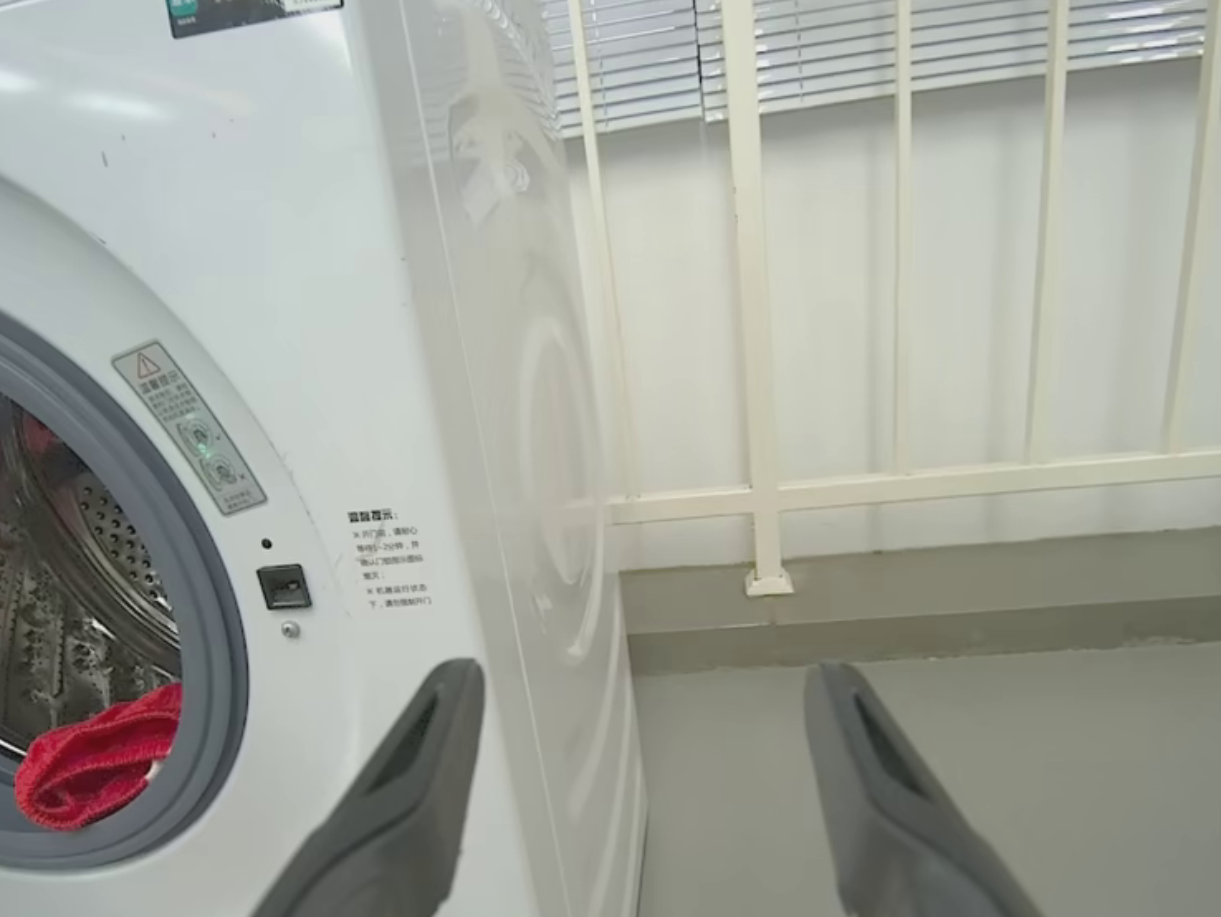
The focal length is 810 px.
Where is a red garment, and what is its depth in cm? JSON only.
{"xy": [96, 760], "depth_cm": 45.3}
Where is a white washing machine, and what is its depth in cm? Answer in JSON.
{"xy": [356, 207], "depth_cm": 30.0}
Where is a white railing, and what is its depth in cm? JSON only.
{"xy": [1048, 456], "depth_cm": 114.1}
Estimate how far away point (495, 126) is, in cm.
42.2
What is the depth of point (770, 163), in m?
1.06
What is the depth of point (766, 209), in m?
1.08
